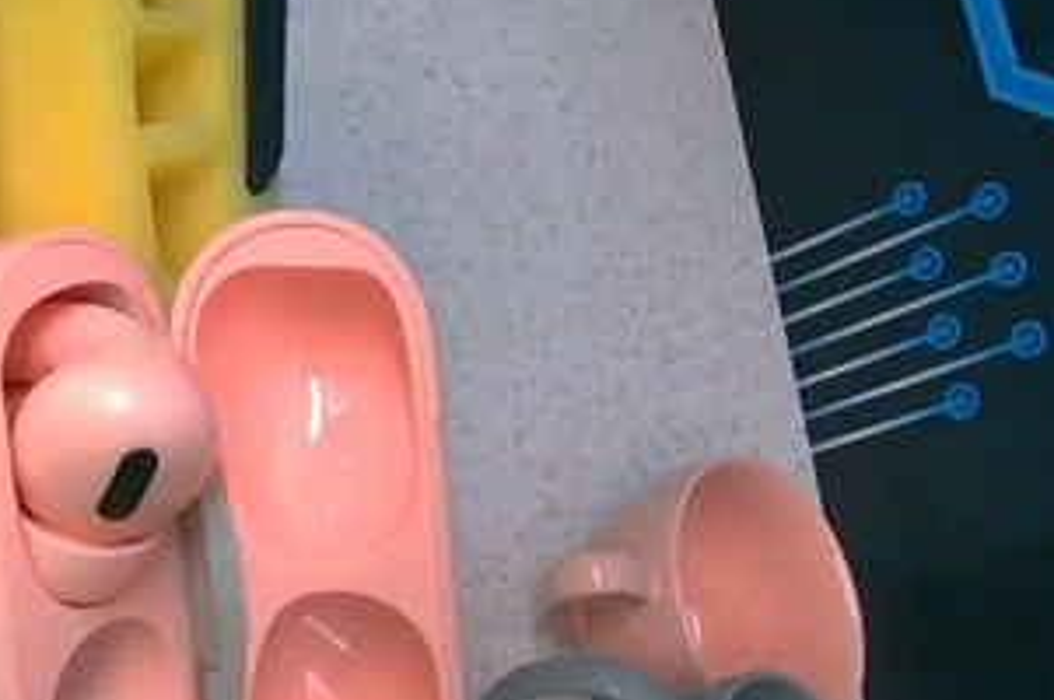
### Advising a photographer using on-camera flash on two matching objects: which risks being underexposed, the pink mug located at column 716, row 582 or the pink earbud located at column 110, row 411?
the pink mug

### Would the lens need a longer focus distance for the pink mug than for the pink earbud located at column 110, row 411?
yes

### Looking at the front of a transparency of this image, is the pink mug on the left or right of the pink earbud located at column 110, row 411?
right

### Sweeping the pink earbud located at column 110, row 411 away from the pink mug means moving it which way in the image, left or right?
left

